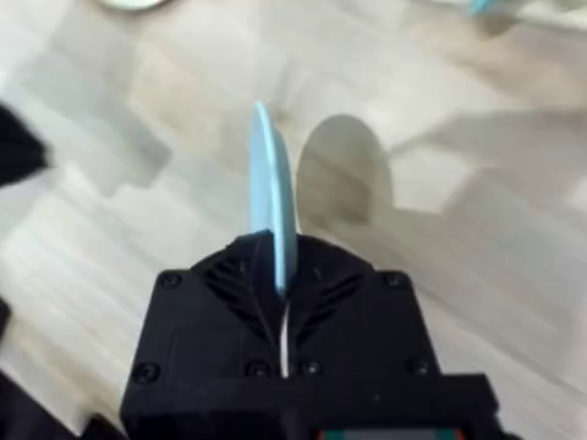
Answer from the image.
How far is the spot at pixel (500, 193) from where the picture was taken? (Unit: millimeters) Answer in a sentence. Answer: From where the picture was taken, the spot at pixel (500, 193) is about 291 mm away.
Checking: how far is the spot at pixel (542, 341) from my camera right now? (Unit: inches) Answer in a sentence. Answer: In this image, the depth of the spot at pixel (542, 341) is roughly 11.8 in.
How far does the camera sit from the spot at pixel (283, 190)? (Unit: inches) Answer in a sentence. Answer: The spot at pixel (283, 190) is at a depth of 6.7 in.
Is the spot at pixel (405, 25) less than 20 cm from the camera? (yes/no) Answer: no
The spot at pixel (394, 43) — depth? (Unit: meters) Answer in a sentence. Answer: The depth of the spot at pixel (394, 43) is 0.292 m.
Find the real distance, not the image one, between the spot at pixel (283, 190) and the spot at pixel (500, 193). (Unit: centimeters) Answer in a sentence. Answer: The estimated distance from the spot at pixel (500, 193) to the spot at pixel (283, 190) is 18.2 cm.
